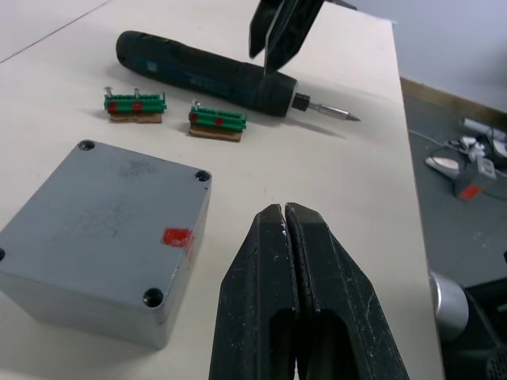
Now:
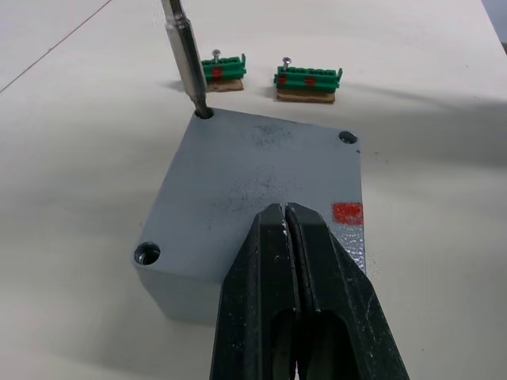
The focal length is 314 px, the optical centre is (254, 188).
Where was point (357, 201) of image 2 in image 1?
[188, 228]
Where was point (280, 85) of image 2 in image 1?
[192, 123]
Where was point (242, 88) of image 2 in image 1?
[160, 121]
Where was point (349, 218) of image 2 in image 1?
[175, 241]
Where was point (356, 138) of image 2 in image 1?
[209, 177]
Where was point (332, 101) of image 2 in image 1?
[238, 140]
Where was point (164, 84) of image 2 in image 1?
[89, 112]
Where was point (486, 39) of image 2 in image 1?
[389, 98]
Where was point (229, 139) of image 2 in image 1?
[99, 168]
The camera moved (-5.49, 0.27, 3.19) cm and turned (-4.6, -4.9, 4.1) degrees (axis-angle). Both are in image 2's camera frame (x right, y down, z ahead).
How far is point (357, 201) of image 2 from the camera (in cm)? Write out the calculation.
In image 1: (188, 228)
Lens distortion: small
Corrected for the turn = (188, 228) rotated by (4.6, 4.9, -4.1) degrees = (218, 206)
Parallax in x = 218 - 357 = -139 px
Pixels from centre = 218 - 254 = -36 px
Depth = (focal length * move right - pixels from centre * move ahead) / parallax = (314 * (-5.49) - (-36) * 3.19) / (-139) = (-1723.86 - (-114.84)) / (-139) = -1609.02 / (-139) = 11.6 cm
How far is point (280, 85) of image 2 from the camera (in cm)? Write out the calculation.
In image 1: (192, 123)
Lens distortion: small
Corrected for the turn = (192, 123) rotated by (4.6, 4.9, -4.1) degrees = (213, 101)
Parallax in x = 213 - 280 = -67 px
Pixels from centre = 213 - 254 = -41 px
Depth = (focal length * move right - pixels from centre * move ahead) / parallax = (314 * (-5.49) - (-41) * 3.19) / (-67) = (-1723.86 - (-130.79)) / (-67) = -1593.07 / (-67) = 23.8 cm
